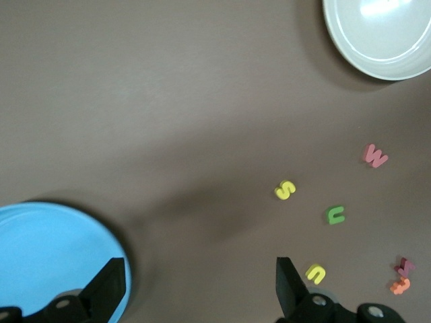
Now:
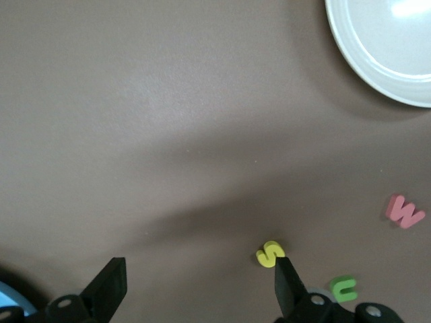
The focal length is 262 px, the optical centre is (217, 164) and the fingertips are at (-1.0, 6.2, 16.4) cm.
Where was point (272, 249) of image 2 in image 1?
[286, 185]
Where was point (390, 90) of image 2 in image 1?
[367, 69]
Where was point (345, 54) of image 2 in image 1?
[336, 44]
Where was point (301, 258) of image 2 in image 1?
[306, 193]
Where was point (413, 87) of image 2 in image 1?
[381, 67]
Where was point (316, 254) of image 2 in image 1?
[316, 189]
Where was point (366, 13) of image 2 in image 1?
[347, 15]
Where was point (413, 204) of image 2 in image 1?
[380, 150]
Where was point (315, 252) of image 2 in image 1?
[316, 187]
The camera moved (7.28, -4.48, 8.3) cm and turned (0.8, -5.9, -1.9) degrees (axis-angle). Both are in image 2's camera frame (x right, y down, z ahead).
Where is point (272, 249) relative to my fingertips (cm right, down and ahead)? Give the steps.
Same point in image 1: (286, 185)
Lens distortion: small
Without the rotation = (286, 185) rotated by (-0.8, 5.9, 1.9) degrees = (315, 192)
Parallax in y = 192 - 249 = -57 px
Pixels from centre = 192 - 164 = 28 px
Depth = (focal length * move down - pixels from centre * move ahead) / parallax = (262 * (-4.48) - 28 * 8.3) / (-57) = (-1173.76 - 232.4) / (-57) = -1406.16 / (-57) = 24.7 cm
Right of the camera = (x - centre x) * depth / focal length = (272 - 217) * 24.7 / 262 = 5.2 cm
Down from the camera = (y - centre y) * depth / focal length = (249 - 164) * 24.7 / 262 = 8.0 cm
Offset = (right, down, depth) - fingertips = (5.2, 8.0, 24.7) - (-1.0, 6.2, 16.4) = (6.2, 1.8, 8.3) cm
If I closed now, would that point be between the fingertips? no
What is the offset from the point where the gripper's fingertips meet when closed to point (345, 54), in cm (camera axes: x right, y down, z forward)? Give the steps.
Same point in image 1: (336, 44)
Lens distortion: small
Without the rotation = (336, 44) rotated by (-0.8, 5.9, 1.9) degrees = (374, 47)
Parallax in x = 374 - 345 = 29 px
Pixels from centre = 374 - 217 = 157 px
Depth = (focal length * move right - pixels from centre * move ahead) / parallax = (262 * 7.28 - 157 * 8.3) / 29 = (1907.36 - 1303.1) / 29 = 604.26 / 29 = 20.8 cm
Right of the camera: about 10.3 cm
Down from the camera: about -8.8 cm
Offset = (right, down, depth) - fingertips = (10.3, -8.8, 20.8) - (-1.0, 6.2, 16.4) = (11.3, -15.0, 4.4) cm
If I closed now, would that point be between the fingertips? no
